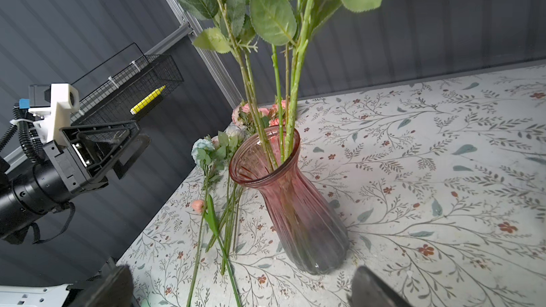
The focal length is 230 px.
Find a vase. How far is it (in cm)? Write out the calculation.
Position in the image: (310, 228)
Endpoints: (254, 134), (323, 273)
Apparent span = √((323 − 254)² + (273 − 134)²) = 155 px
Actual span ≈ 22.1 cm
Depth = focal length × actual span ÷ apparent span = 230 × 22.1 ÷ 155 = 32.8 cm
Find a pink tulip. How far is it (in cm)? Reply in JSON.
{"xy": [198, 204], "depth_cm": 62.7}
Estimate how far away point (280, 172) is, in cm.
24.5
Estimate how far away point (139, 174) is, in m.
0.79
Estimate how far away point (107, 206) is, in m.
0.72
